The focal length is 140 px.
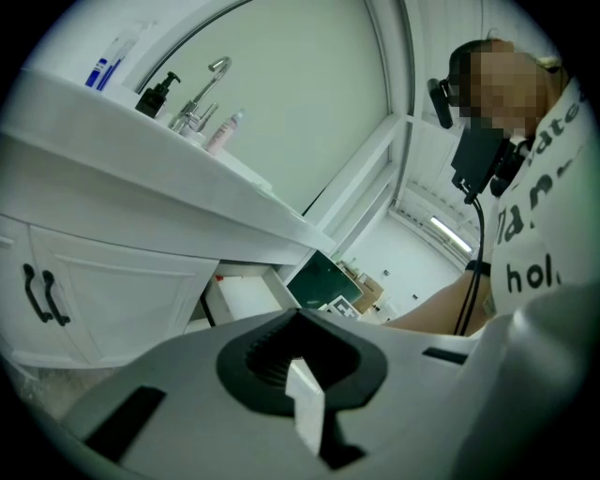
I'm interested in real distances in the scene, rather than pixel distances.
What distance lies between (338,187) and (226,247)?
1416 millimetres

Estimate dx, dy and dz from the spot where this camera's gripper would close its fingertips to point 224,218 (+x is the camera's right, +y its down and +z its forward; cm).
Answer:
(-11.2, -8.3, 7.3)

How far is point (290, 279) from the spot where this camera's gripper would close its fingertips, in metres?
0.434

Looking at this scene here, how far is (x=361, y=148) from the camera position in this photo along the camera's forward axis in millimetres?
1346

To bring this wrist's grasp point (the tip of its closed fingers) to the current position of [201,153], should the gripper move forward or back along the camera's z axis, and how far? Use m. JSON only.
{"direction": "back", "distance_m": 0.018}

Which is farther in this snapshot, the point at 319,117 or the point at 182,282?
the point at 319,117

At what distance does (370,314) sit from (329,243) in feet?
12.330

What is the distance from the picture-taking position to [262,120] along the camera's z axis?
24.79 inches

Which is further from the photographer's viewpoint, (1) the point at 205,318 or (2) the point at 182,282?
(1) the point at 205,318

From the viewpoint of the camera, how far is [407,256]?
3334 millimetres

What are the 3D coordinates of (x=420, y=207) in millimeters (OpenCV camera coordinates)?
(2899, -774, 2735)

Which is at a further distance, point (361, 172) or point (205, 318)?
point (361, 172)

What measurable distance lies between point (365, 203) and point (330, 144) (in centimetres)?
139.0

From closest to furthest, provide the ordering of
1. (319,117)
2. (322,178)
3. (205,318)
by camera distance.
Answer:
(205,318), (319,117), (322,178)

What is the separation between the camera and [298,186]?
1.178 meters

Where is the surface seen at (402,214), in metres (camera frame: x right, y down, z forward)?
(2.849, -0.711, 3.366)

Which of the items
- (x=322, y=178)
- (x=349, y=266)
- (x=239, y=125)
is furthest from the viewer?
(x=349, y=266)

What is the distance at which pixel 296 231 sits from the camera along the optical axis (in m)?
0.268

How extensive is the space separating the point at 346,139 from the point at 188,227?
4.894 ft

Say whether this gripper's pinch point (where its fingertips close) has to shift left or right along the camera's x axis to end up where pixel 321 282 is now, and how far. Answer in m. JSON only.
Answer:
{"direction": "right", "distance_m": 0.155}

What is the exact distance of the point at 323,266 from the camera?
0.977 m

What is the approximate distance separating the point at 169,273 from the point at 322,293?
1.006m

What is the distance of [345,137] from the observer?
111.6cm

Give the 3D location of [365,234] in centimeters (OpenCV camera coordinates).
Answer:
(158.2, -12.2, 321.7)

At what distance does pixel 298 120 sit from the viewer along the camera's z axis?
2.473ft

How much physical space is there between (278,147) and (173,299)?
945 millimetres

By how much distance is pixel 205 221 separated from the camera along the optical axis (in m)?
0.166
